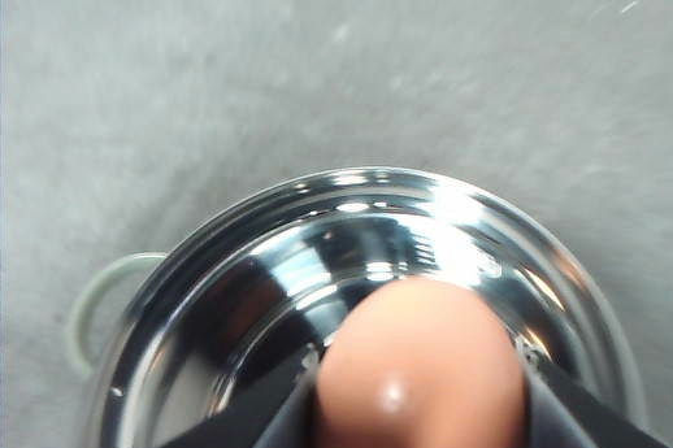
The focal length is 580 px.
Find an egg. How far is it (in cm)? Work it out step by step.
Position in the image: (419, 401)
Edge pixels: (313, 417), (524, 417)
Size in the image = 524 − 313 = 211 px
Actual size ≈ 3.9 cm
Distance = focal length × actual size ÷ size in the image = 580 × 3.9 ÷ 211 = 10.7 cm
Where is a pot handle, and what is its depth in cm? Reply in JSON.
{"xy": [104, 282], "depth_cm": 32.1}
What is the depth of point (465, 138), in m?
0.474
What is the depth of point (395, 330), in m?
0.107
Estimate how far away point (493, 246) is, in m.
0.287
